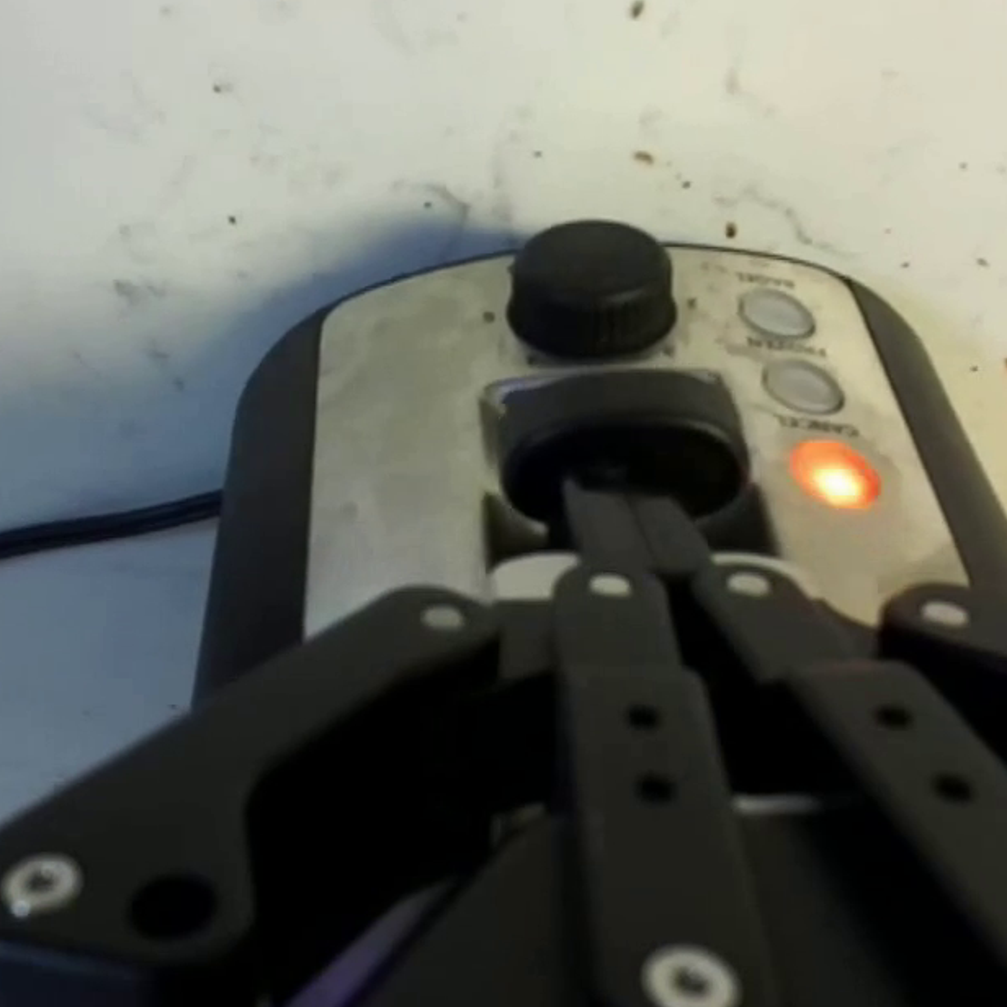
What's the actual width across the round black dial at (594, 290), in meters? Approximately 0.026 meters.
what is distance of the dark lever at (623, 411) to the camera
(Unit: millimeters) Approximately 185 millimeters.
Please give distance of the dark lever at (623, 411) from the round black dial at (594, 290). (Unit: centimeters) Approximately 2.1 centimeters.
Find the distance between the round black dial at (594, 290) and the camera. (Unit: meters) Approximately 0.192 meters.
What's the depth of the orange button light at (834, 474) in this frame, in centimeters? Approximately 17.8 centimeters.
